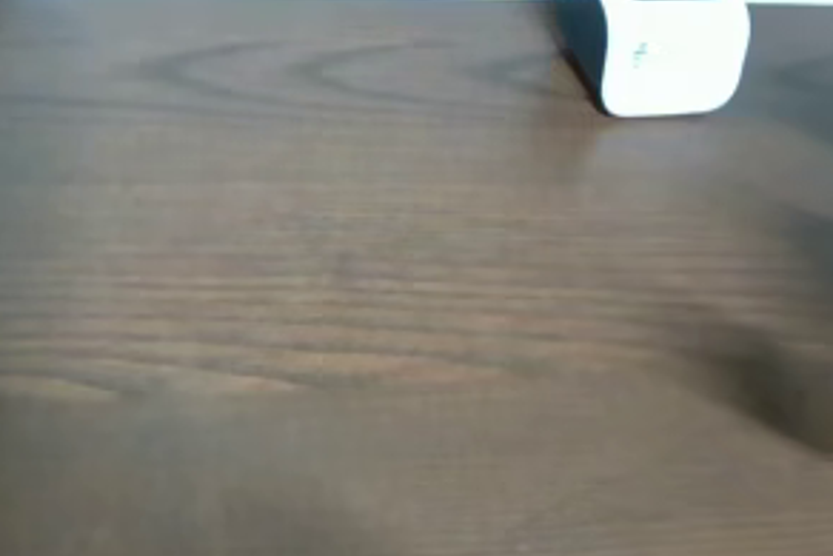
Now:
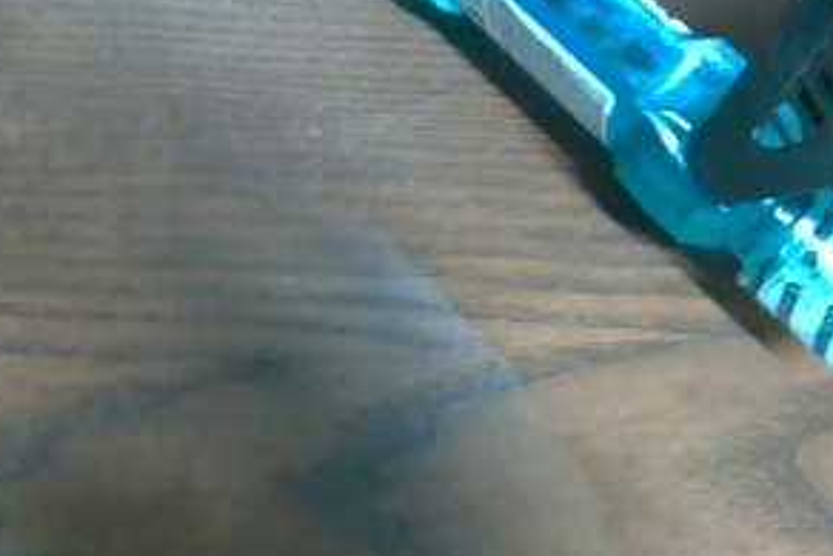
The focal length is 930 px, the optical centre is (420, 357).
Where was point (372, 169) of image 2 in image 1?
out of view
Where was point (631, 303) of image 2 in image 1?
out of view
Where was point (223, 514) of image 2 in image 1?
out of view
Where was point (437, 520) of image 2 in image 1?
out of view
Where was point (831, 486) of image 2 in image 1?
out of view
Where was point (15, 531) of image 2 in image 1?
out of view
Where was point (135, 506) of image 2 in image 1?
out of view
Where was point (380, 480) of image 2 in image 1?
out of view
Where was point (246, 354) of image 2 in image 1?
out of view
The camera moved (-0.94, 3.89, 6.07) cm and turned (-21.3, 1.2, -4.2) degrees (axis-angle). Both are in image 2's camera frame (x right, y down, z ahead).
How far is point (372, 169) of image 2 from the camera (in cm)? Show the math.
In image 1: out of view, so can't triangulate
Estimated depth ~ 25.1 cm
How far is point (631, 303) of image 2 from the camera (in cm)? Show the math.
In image 1: out of view, so can't triangulate
Estimated depth ~ 25.0 cm
